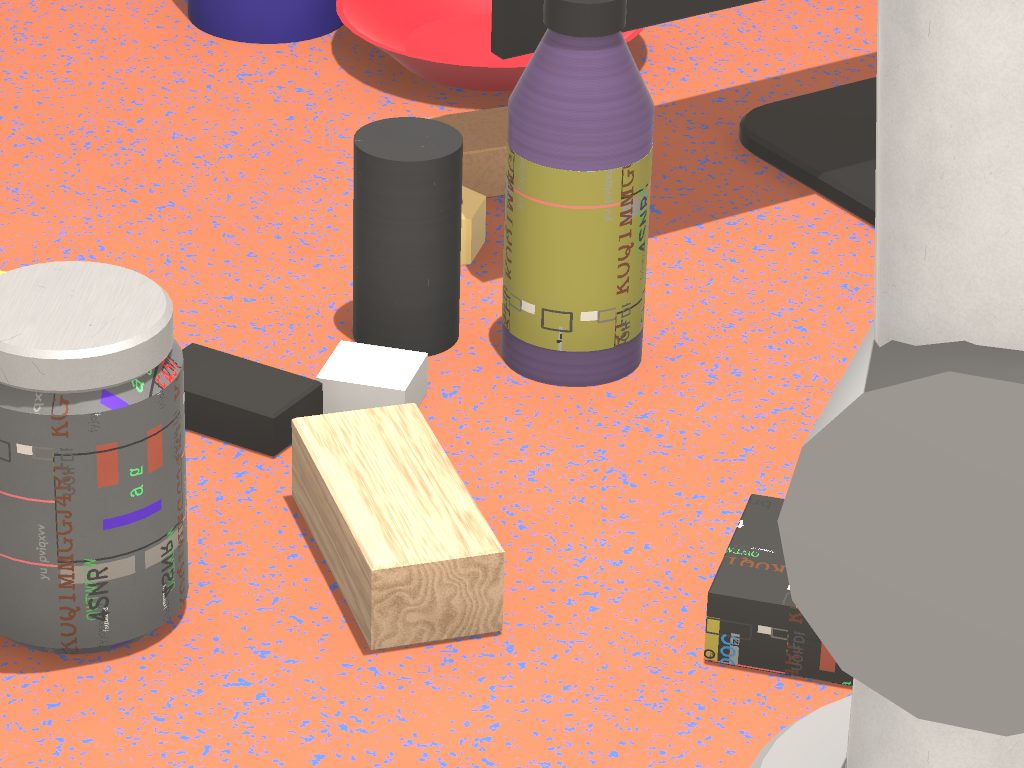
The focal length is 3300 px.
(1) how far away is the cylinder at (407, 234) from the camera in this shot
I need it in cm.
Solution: Close to 122.9 cm.
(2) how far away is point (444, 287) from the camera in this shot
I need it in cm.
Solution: Close to 124.6 cm.
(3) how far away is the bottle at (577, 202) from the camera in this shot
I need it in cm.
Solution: Close to 120.1 cm.
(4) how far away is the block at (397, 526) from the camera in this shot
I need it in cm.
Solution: Close to 107.9 cm.
